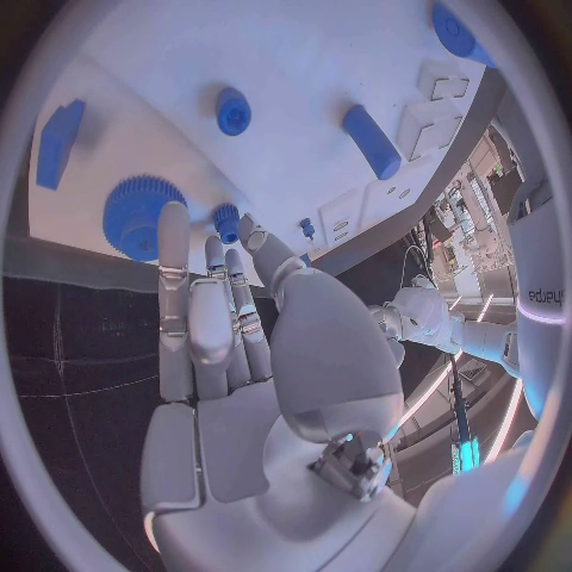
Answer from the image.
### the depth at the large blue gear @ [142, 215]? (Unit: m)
I'd estimate 0.070 metres.

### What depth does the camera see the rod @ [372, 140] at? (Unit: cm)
Close to 6.5 centimetres.

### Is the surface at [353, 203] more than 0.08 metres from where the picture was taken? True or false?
true

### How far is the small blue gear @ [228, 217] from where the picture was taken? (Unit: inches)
It's roughly 4.7 inches from the lens.

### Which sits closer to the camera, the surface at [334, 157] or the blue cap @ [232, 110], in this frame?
The blue cap @ [232, 110], by the look of it.

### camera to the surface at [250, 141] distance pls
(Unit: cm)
About 7.2 centimetres from the camera.

